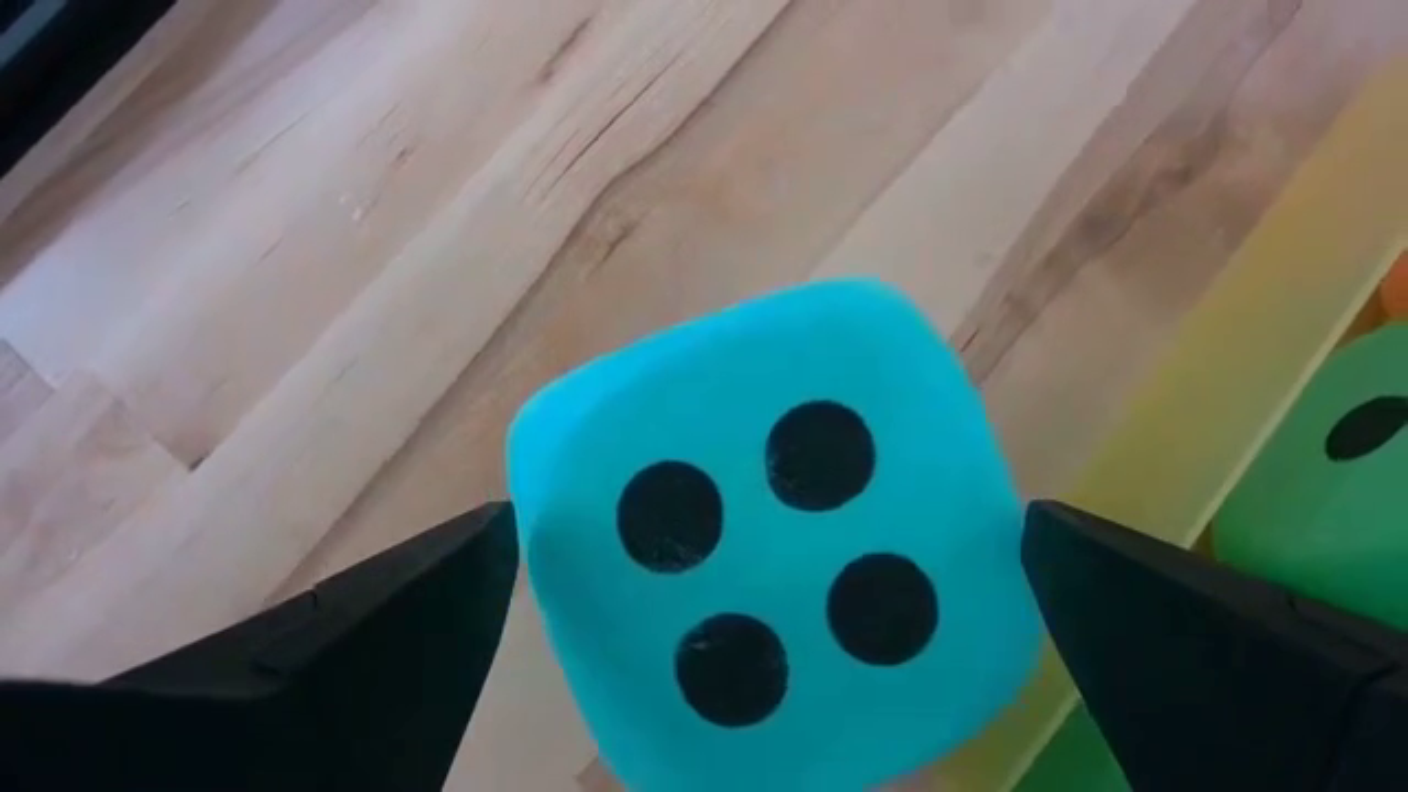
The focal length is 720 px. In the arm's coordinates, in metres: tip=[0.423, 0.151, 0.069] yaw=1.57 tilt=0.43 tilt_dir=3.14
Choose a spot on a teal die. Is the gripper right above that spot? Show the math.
Teal die: pixel (771, 559)
Going straight down, the gripper lands at: (776, 526)
Error right in the picture ≈ -0.001 m
Error up in the picture ≈ -0.005 m
Picture right, in the arm's axes = (cos(yaw), sin(yaw)) = (cos(1.57), sin(1.57)) = (0.001, 1.000)
Picture up, in the arm's axes = (-sin(yaw), cos(yaw)) = (-1.000, 0.001)
Move = error right × picture right + error up × picture up = -0.001 × (0.001, 1.000) + (-0.005) × (-1.000, 0.001) = (0.005, -0.001) m
Target = tip + move = (0.423, 0.151) + (0.005, -0.001) = (0.428, 0.150) m
Length of the move = √(0.005² + (-0.001)²) = 0.005 m
Lined up (within 0.02 m)? 0.005 < 0.02, so yes
